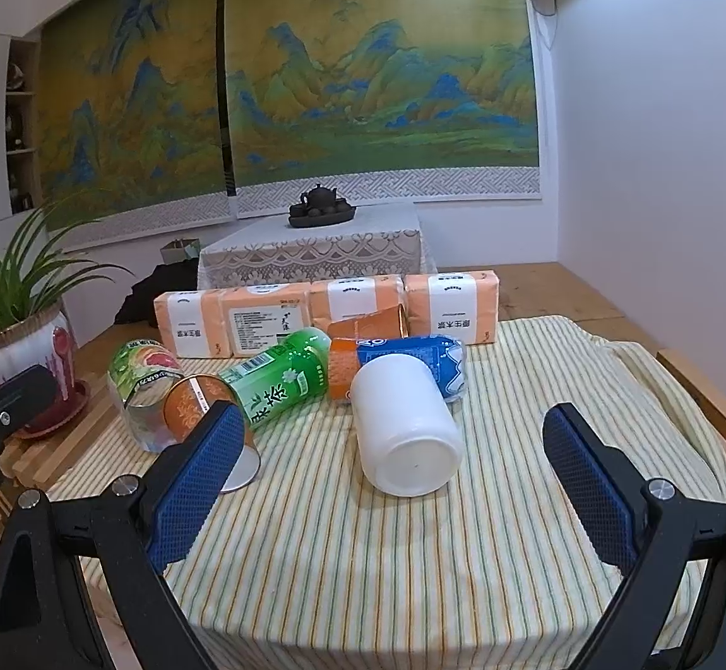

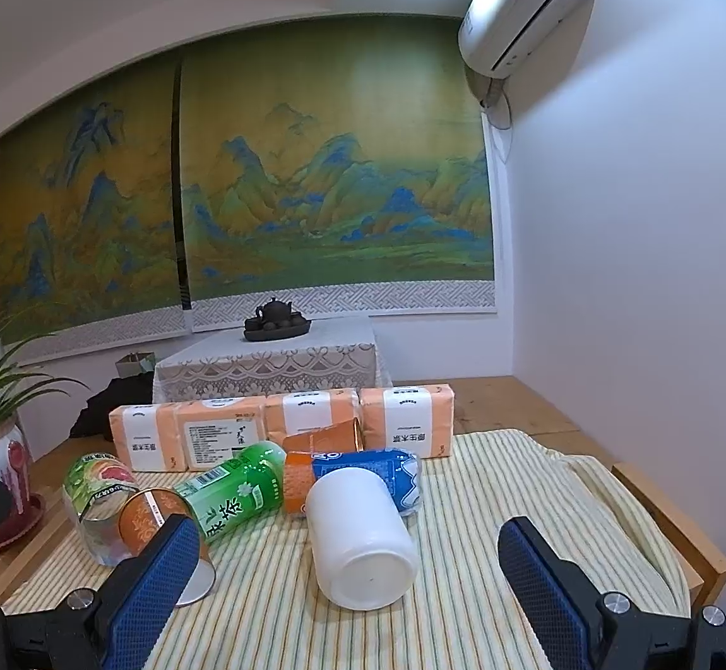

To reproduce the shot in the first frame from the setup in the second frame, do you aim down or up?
down
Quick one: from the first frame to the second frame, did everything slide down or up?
down
